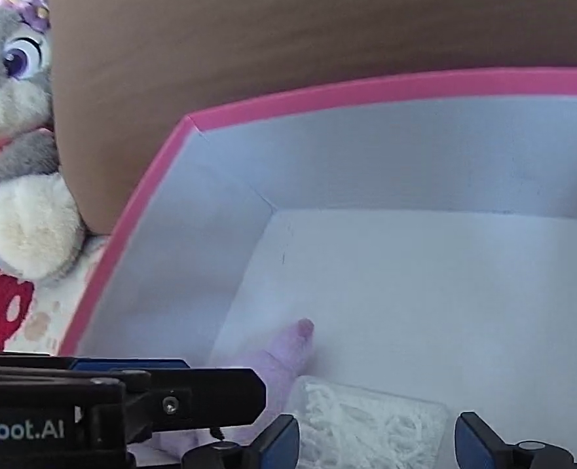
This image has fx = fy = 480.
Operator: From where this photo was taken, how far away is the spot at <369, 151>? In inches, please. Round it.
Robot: 11
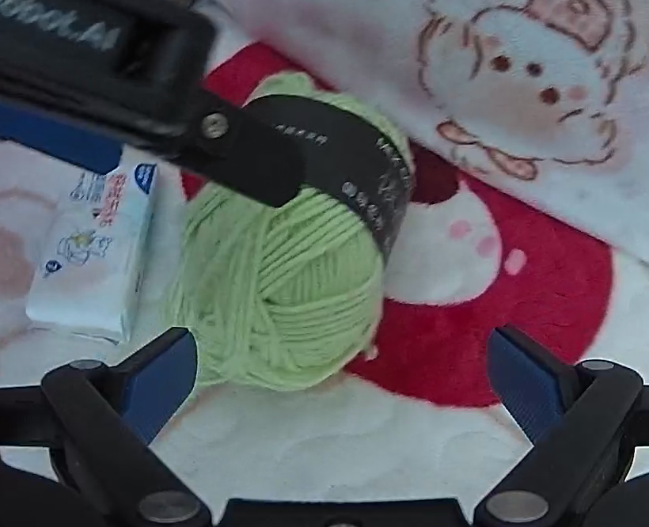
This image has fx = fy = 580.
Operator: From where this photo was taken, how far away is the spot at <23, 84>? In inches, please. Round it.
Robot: 3
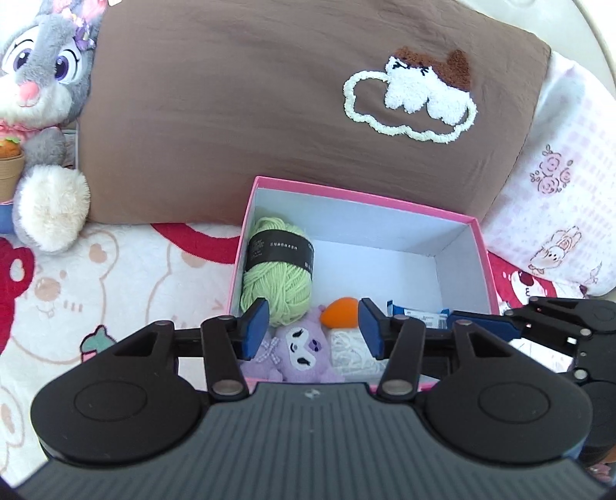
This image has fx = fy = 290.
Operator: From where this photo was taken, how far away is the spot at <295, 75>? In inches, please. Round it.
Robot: 11
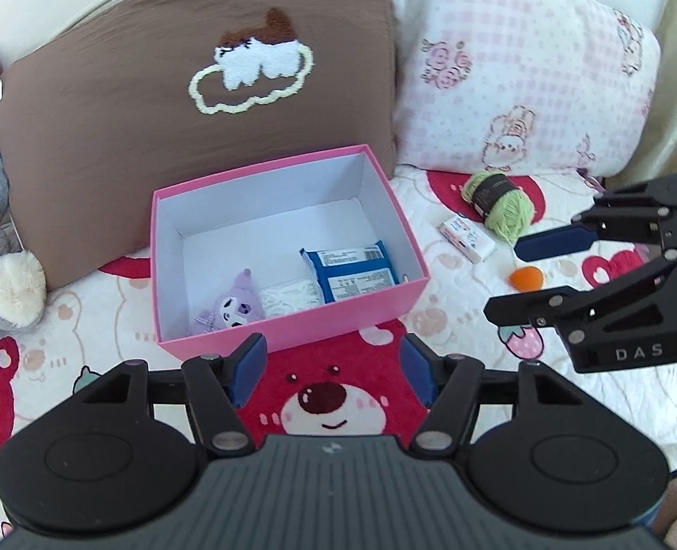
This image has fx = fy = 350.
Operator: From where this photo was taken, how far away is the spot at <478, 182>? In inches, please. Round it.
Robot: 19
